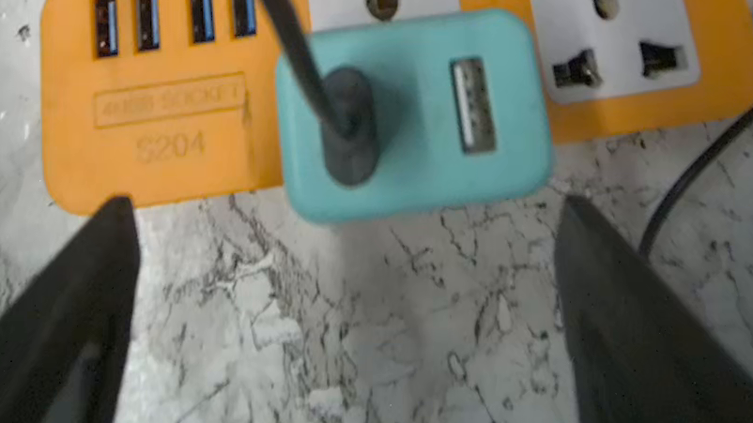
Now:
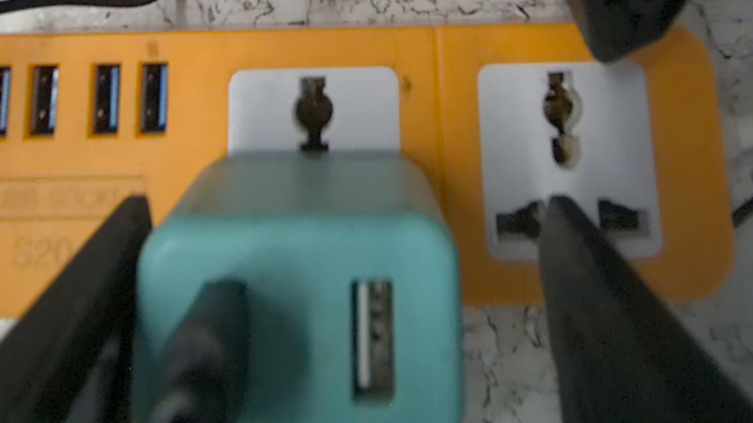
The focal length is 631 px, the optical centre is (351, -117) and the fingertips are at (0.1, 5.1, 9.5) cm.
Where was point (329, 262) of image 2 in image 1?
[429, 49]
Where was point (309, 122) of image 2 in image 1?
[379, 10]
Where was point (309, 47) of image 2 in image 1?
out of view
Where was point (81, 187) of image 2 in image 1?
[189, 88]
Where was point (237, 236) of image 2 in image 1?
[350, 39]
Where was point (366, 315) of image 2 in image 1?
[463, 89]
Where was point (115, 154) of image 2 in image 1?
[215, 57]
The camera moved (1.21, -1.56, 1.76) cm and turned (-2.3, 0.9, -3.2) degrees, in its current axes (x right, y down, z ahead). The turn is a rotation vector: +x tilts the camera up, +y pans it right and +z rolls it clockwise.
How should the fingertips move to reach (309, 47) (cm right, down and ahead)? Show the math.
In image 1: out of view, so can't triangulate
Depth ≈ 12.6 cm
Right of the camera ≈ -0.8 cm
Down from the camera ≈ 3.1 cm
From the fingertips = (right, down, depth) - fingertips = (-0.8, 3.1, 12.6) - (0.1, 5.1, 9.5) = (-0.9, -2.0, 3.1) cm
Is that point where the fingertips would close? no
